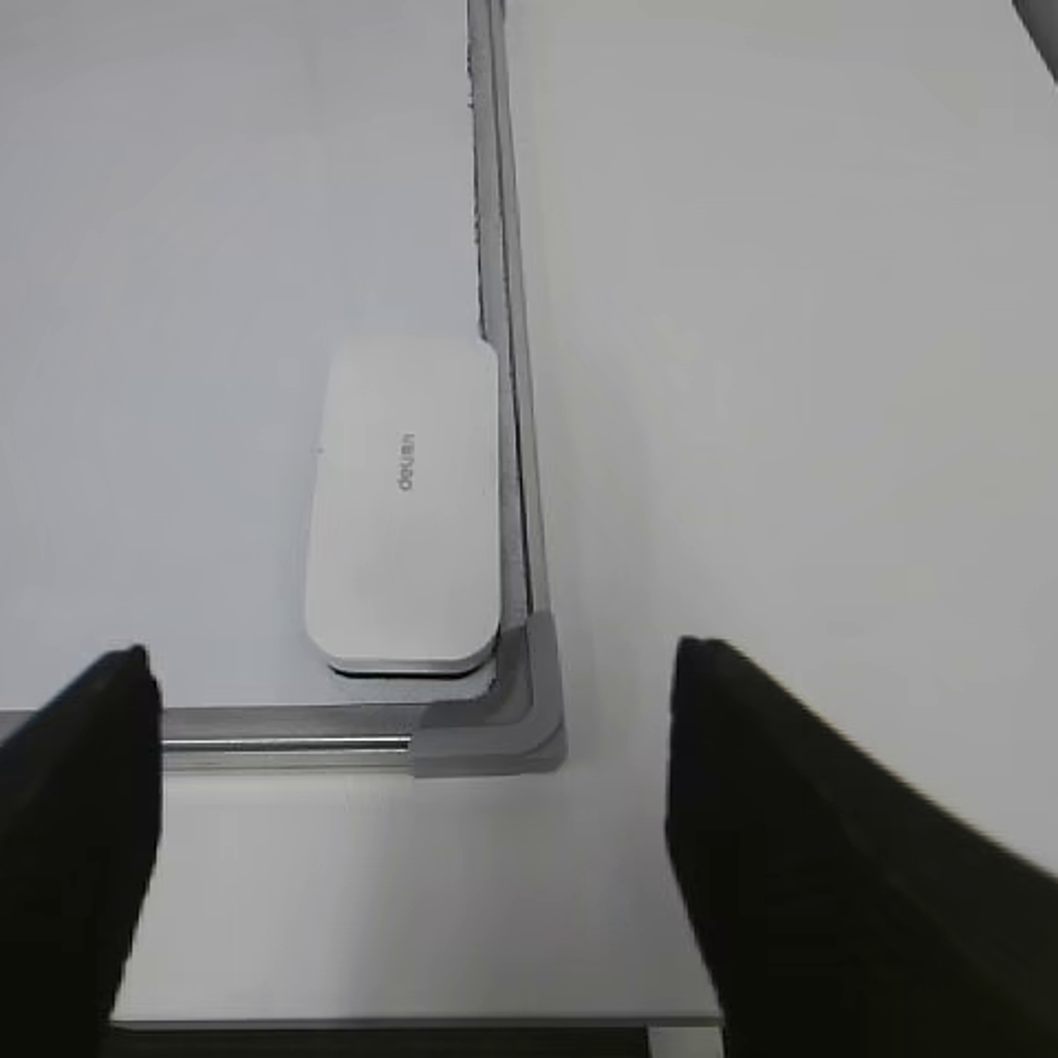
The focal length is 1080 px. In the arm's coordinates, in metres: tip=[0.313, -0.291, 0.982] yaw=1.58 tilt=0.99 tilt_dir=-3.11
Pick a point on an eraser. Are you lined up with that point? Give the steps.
Eraser: pixel (406, 501)
Going straight down, the gripper lands at: (419, 990)
Error right in the image ≈ -0.002 m
Error up in the image ≈ 0.138 m
Image right, in the arm's axes = (cos(yaw), sin(yaw)) = (cos(1.58), sin(1.58)) = (-0.009, 1.000)
Image up, in the arm's axes = (-sin(yaw), cos(yaw)) = (-1.000, -0.009)
Move = error right × image right + error up × image up = -0.002 × (-0.009, 1.000) + 0.138 × (-1.000, -0.009) = (-0.138, -0.003) m
Goal = tip + move = (0.313, -0.291) + (-0.138, -0.003) = (0.175, -0.294) m
Length of the move = √((-0.138)² + (-0.003)²) = 0.138 m
Lined up (within 0.02 m)? 0.138 ≥ 0.02, so no
